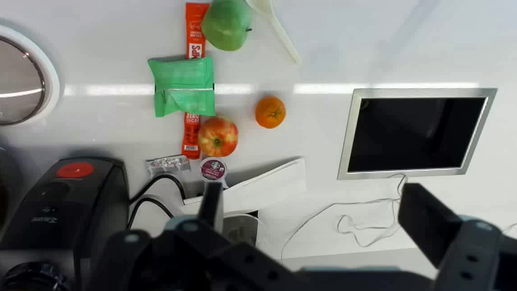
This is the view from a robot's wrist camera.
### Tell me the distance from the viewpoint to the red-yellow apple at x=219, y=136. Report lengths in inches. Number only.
20.8

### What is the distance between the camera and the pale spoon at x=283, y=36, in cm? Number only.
51.7

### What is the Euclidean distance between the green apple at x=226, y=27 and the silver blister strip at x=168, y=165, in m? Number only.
0.264

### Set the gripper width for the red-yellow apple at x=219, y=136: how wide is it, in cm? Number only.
6.3

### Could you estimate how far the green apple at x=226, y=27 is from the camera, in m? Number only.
0.450

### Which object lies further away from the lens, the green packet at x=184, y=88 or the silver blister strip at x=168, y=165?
silver blister strip

